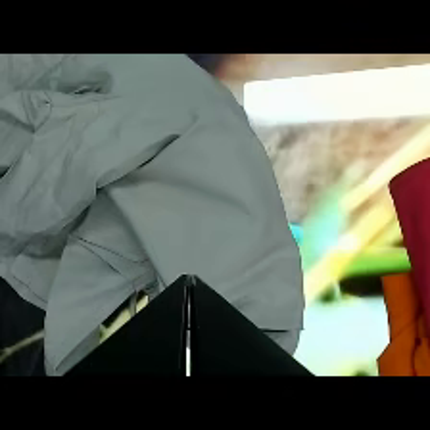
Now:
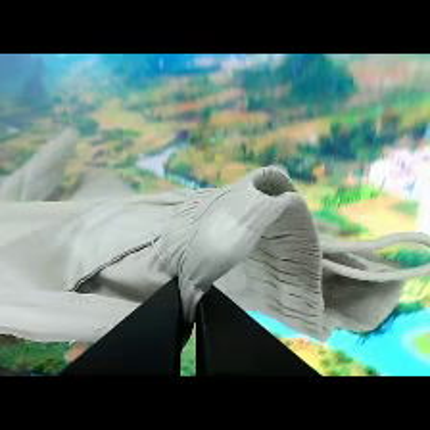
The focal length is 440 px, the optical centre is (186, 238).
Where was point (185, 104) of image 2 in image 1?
out of view
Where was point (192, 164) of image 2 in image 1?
out of view
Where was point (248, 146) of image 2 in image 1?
out of view
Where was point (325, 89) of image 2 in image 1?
out of view
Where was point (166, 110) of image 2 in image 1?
out of view
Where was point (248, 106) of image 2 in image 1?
out of view
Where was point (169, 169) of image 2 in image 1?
out of view
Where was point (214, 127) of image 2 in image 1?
out of view
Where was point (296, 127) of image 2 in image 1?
out of view
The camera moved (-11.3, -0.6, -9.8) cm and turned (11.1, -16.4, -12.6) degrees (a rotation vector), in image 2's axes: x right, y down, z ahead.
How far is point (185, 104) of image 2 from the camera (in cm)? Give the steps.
Match in image 1: out of view, so can't triangulate
Depth by eye ≈ 76.1 cm
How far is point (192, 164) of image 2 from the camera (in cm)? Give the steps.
Match in image 1: out of view, so can't triangulate
Depth by eye ≈ 70.6 cm
